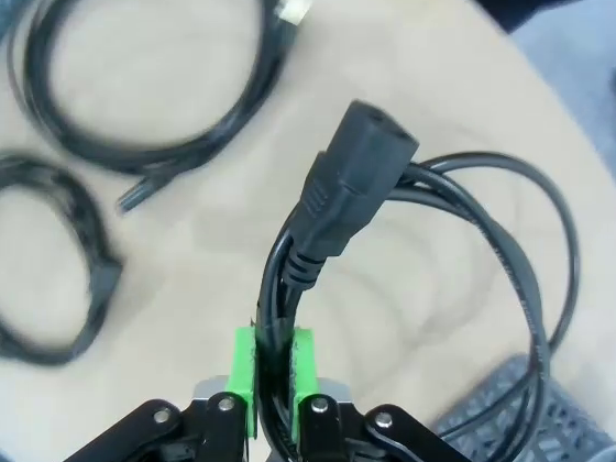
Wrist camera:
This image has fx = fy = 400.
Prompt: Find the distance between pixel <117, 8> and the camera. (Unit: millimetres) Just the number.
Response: 204

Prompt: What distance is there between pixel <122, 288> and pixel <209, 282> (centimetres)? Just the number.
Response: 6.4

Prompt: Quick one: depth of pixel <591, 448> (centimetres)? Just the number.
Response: 15.7

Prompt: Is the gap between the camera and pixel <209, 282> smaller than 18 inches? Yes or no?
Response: Yes

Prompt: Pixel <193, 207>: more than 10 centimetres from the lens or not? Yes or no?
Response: Yes

